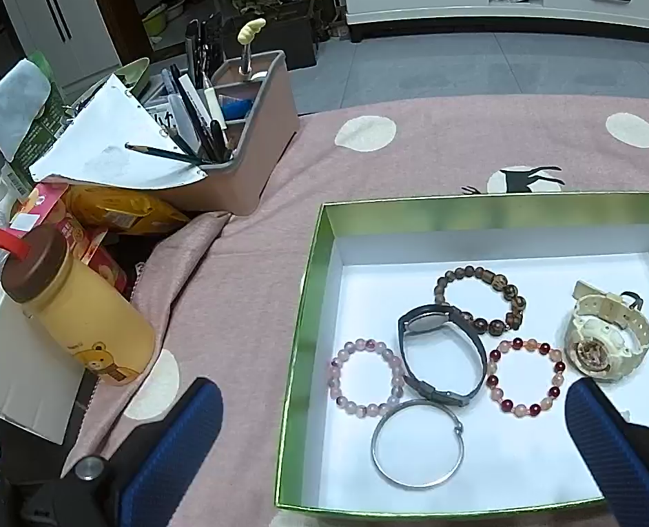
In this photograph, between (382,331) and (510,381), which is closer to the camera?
(510,381)

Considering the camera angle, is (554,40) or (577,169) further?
(554,40)

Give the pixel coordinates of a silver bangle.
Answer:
[417, 443]

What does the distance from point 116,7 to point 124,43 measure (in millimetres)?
243

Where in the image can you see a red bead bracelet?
[524, 377]

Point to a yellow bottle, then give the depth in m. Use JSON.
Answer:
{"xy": [78, 305], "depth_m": 0.277}

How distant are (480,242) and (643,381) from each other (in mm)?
165

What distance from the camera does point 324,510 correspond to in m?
0.175

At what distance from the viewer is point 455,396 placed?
247mm

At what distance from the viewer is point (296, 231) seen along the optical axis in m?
0.397

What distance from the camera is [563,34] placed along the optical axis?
4.829ft

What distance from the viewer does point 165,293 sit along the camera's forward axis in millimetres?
368

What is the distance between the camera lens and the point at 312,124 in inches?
20.07

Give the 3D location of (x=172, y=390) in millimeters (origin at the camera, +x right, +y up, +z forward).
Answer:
(-126, -102, 319)

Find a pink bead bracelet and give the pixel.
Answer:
[367, 377]

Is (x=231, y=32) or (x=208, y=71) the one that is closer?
(x=208, y=71)

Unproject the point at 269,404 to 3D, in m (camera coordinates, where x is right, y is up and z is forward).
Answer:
(-0.042, -0.101, 0.296)

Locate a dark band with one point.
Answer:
(440, 353)

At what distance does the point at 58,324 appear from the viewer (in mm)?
271

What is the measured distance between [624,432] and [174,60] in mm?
2678

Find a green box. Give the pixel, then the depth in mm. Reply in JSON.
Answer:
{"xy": [300, 319], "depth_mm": 247}

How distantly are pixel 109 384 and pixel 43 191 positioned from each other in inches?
7.20

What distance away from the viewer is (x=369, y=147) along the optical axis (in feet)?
1.488
